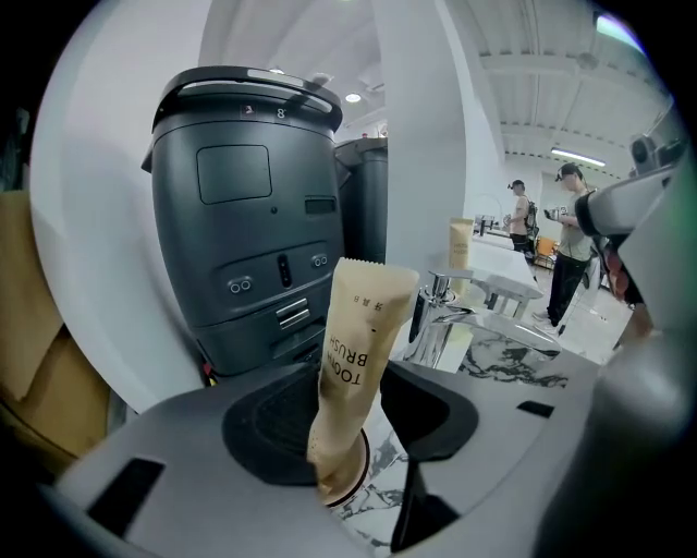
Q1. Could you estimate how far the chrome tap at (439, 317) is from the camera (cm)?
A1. 14.2

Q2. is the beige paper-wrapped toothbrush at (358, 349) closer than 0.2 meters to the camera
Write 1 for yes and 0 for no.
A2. 1

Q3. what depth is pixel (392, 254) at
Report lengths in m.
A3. 0.566

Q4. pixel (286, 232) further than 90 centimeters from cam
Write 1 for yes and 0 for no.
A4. 0

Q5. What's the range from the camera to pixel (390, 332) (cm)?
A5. 7.3

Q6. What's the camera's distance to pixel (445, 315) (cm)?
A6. 13.9

